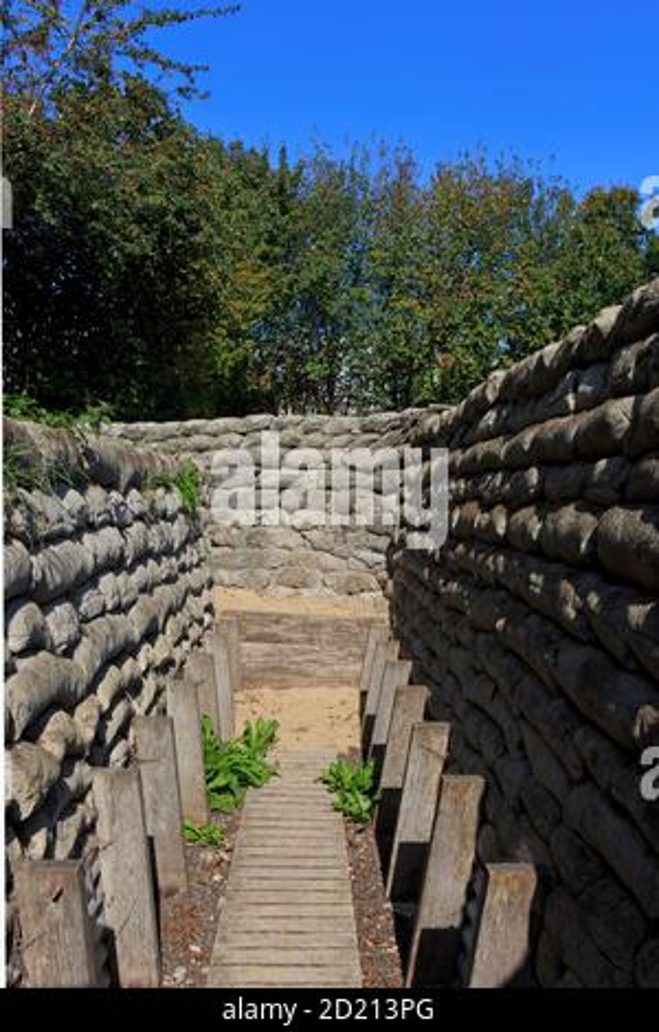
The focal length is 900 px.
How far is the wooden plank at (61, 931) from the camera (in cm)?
234.4
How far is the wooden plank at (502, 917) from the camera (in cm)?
249.8
